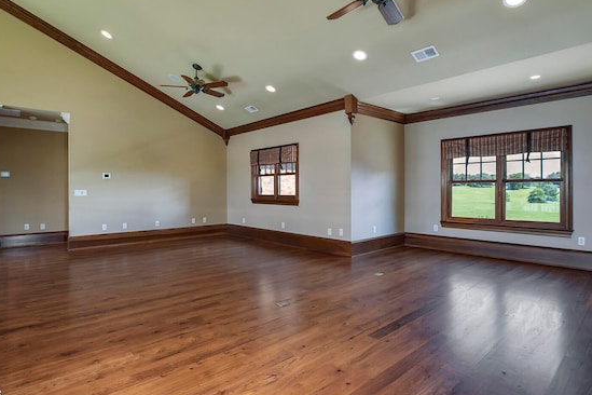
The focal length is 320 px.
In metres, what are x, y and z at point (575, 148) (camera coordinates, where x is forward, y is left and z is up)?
(5.19, -4.36, 0.78)

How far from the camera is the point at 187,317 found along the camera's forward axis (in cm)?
314

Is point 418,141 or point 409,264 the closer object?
point 409,264

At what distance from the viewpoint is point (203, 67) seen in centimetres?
598

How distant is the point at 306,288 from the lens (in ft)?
13.5

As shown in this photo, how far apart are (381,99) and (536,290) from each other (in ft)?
12.1

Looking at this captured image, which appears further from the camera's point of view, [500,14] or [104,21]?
[104,21]

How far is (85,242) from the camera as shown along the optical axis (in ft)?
21.6

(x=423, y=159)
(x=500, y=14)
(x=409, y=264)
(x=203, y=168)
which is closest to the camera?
(x=500, y=14)

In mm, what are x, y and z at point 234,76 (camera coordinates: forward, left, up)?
(6045, 1193, 2343)

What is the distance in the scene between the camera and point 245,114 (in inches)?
300

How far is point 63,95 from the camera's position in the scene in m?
6.29

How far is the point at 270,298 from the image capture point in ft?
12.2

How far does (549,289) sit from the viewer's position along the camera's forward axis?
13.7 feet

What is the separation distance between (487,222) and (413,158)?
6.31 feet

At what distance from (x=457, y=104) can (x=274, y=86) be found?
3531 millimetres

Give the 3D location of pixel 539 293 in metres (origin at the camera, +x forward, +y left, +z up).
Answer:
(4.04, -2.92, -1.14)

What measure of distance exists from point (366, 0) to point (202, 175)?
20.8ft

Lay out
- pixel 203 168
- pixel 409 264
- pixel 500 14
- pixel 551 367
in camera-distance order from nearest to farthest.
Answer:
pixel 551 367
pixel 500 14
pixel 409 264
pixel 203 168

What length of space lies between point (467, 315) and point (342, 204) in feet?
10.1

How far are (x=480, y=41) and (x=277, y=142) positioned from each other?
4.41 metres

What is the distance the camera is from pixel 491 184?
20.1 feet

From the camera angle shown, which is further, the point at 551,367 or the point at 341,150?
the point at 341,150
